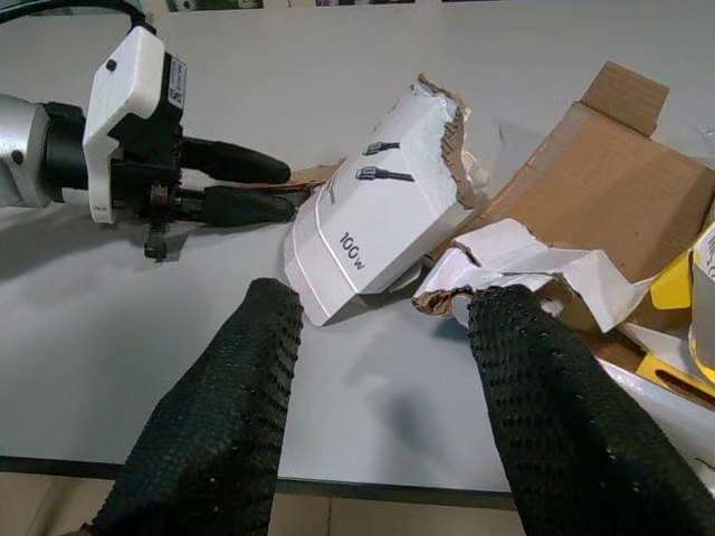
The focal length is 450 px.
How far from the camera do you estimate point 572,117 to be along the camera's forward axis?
285 mm

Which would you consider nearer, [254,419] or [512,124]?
[254,419]

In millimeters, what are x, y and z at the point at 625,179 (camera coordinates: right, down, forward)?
(154, -48, 262)

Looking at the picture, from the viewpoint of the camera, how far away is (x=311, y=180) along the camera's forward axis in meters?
0.308

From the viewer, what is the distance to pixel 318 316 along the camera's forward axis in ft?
0.715

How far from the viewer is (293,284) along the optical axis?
0.228 metres

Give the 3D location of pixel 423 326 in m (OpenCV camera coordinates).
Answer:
(0.031, 0.031, 0.220)

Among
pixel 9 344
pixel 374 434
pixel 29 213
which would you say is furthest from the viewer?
pixel 29 213

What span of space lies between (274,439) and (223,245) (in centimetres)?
21.4

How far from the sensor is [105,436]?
18.8 centimetres

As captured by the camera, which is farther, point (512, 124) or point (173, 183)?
point (512, 124)

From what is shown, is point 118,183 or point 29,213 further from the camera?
point 29,213

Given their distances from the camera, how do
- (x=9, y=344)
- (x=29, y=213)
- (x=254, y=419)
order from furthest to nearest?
(x=29, y=213)
(x=9, y=344)
(x=254, y=419)

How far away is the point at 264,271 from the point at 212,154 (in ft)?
0.320

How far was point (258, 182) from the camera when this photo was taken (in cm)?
31.3

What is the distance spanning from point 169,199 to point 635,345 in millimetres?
239

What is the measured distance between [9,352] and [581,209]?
12.23 inches

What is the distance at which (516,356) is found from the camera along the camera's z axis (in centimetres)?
7.8

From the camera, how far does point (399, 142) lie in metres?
0.201

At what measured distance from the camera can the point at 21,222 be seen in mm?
301

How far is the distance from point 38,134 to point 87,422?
0.463 feet

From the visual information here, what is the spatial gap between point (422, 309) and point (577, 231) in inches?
4.82

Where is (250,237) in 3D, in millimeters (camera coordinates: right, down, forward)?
(-66, -15, 276)
